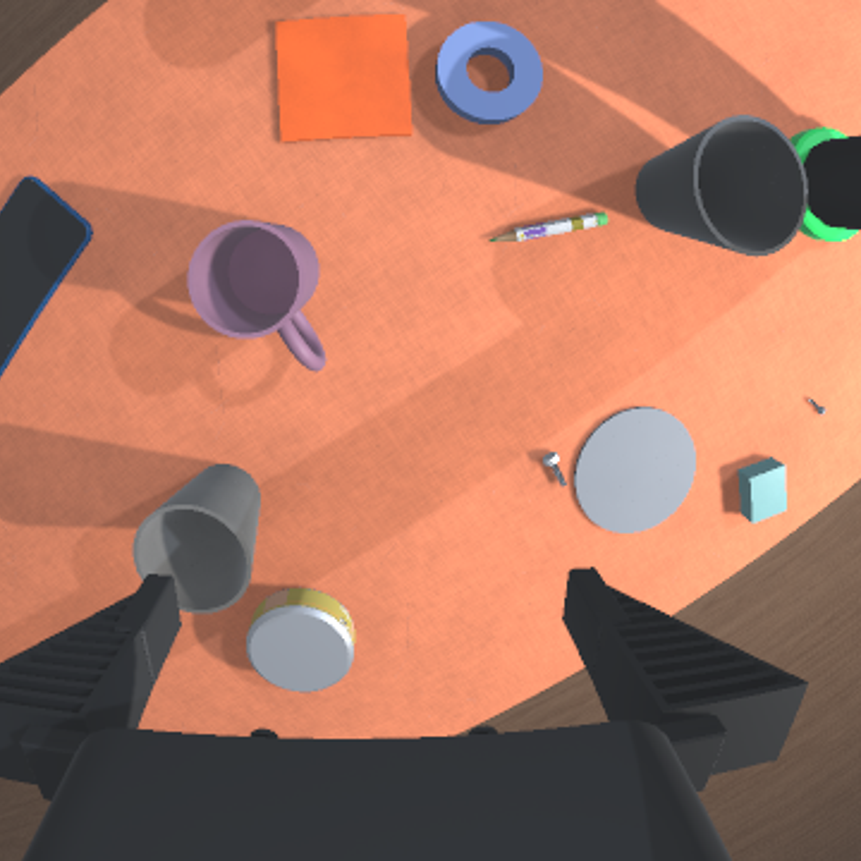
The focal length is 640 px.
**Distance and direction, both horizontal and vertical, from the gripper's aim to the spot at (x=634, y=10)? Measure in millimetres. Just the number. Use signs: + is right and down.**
+191, -272

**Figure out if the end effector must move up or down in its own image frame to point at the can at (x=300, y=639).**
down

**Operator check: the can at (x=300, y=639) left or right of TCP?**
left

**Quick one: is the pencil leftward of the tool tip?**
No.

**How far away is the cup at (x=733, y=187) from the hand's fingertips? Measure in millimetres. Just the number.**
380

